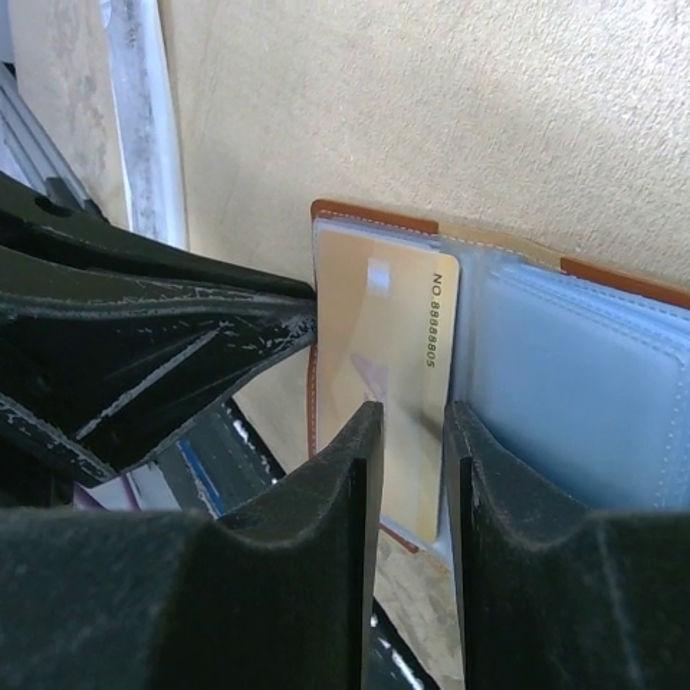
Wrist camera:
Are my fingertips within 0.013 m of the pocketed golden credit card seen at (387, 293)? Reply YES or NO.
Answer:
NO
